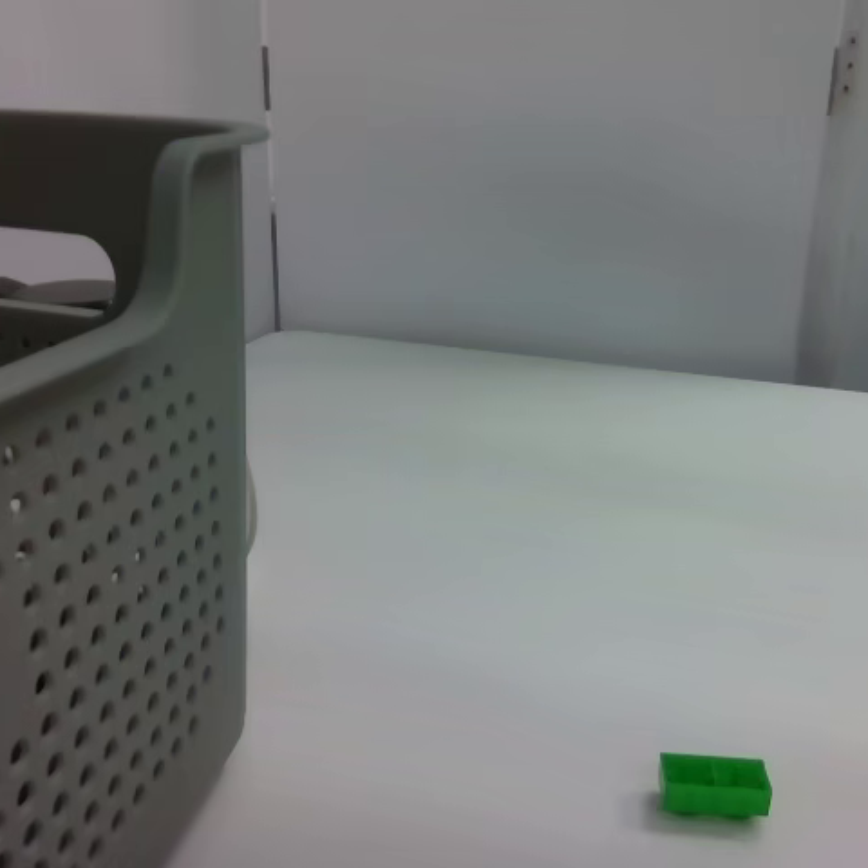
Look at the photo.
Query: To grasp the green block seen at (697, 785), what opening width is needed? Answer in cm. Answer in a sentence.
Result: To fit around the green block seen at (697, 785), the fingers should spread 1.6 cm.
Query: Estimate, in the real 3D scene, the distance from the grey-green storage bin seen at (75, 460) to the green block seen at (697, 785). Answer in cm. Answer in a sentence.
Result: From the grey-green storage bin seen at (75, 460) to the green block seen at (697, 785) it is 20.2 cm.
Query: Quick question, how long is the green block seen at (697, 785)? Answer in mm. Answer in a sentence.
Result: Physically, the green block seen at (697, 785) is about 32 mm in length.
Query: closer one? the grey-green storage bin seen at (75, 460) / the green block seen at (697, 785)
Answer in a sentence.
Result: Of the grey-green storage bin seen at (75, 460) and the green block seen at (697, 785), the one in front from the camera's view is the grey-green storage bin.
